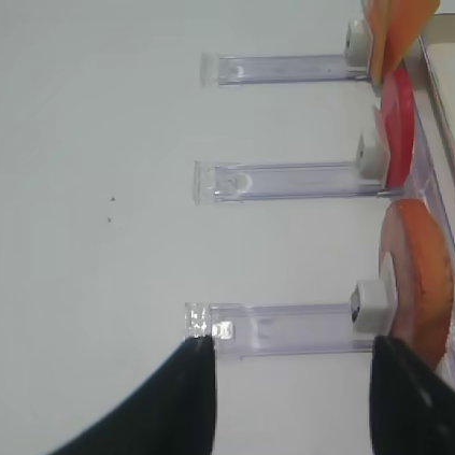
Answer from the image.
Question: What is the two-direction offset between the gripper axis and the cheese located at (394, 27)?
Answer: right by 9 centimeters, then up by 7 centimeters

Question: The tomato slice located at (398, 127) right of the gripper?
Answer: yes

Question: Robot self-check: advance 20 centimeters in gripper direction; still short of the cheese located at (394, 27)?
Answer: yes

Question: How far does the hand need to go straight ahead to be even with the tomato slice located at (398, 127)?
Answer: approximately 25 centimeters

